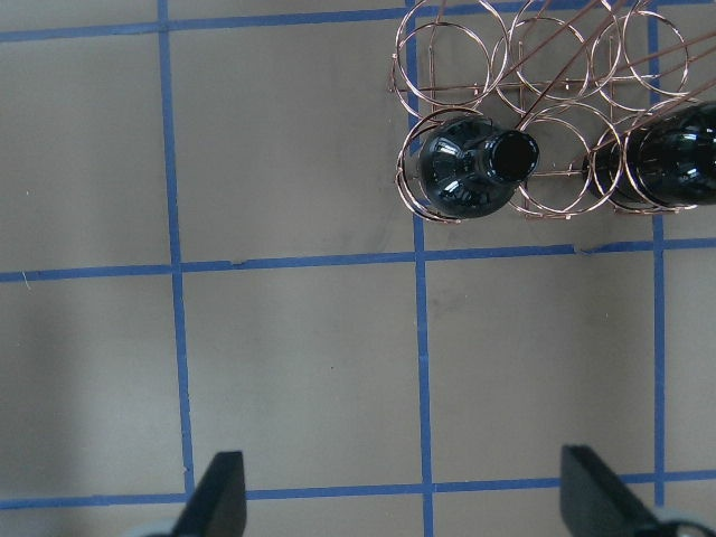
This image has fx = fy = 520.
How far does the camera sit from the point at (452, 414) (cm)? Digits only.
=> 53.1
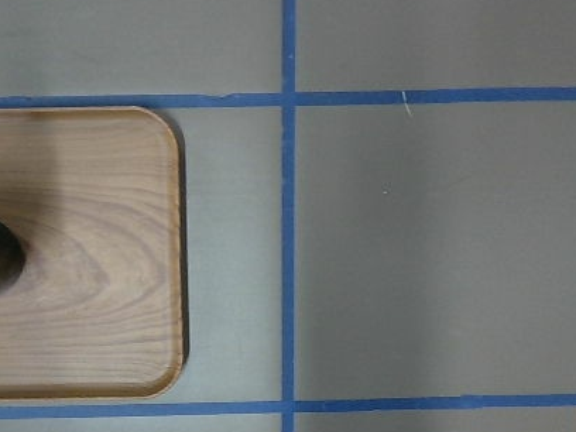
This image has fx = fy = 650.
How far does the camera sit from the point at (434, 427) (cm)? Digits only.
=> 52.5
